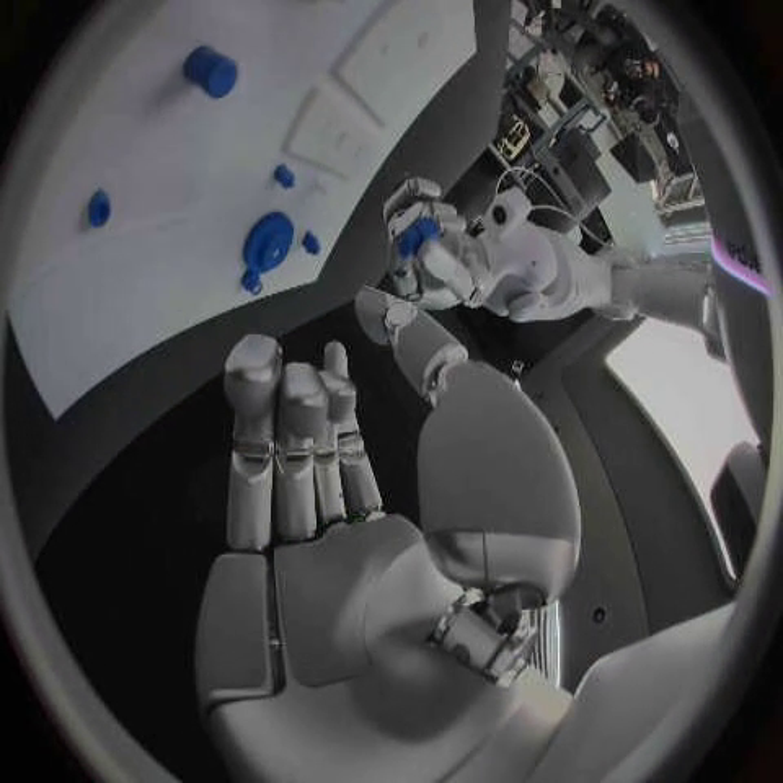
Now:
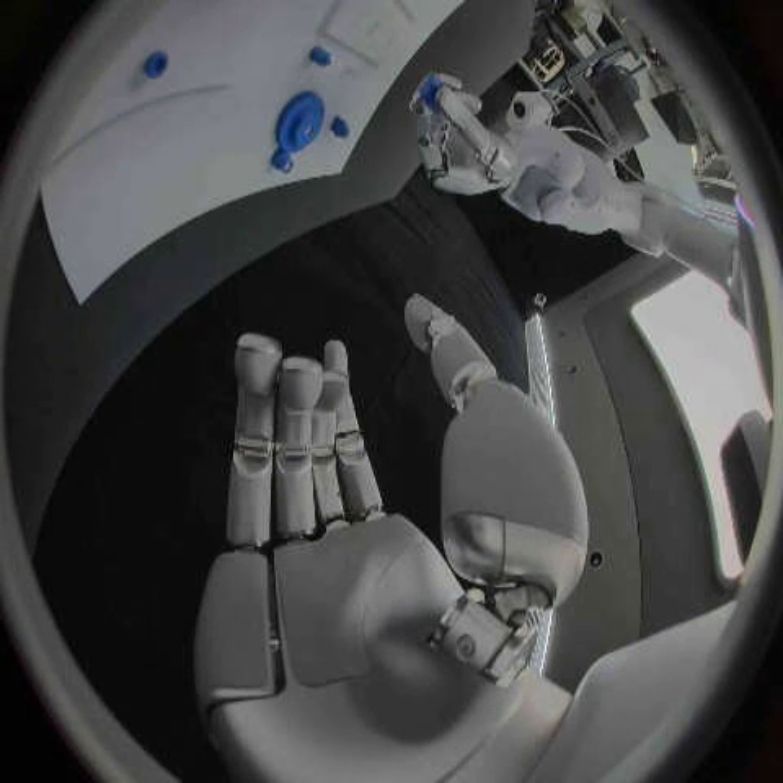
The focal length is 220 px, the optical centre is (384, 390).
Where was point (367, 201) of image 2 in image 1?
[344, 299]
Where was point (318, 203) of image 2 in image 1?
[294, 309]
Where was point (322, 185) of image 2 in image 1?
[297, 293]
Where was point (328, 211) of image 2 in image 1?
[305, 314]
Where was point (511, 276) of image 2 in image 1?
[487, 348]
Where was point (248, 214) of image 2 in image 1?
[222, 330]
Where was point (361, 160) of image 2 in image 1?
[335, 265]
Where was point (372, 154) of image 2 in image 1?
[347, 258]
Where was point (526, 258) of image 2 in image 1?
[500, 329]
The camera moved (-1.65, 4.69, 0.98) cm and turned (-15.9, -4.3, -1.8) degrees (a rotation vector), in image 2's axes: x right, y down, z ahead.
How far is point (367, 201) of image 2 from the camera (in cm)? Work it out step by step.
In image 1: (344, 299)
Lens distortion: too large to triangulate
Depth by eye: about 53.2 cm
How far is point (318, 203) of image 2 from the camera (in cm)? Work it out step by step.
In image 1: (294, 309)
Lens distortion: too large to triangulate
Depth by eye: about 34.6 cm
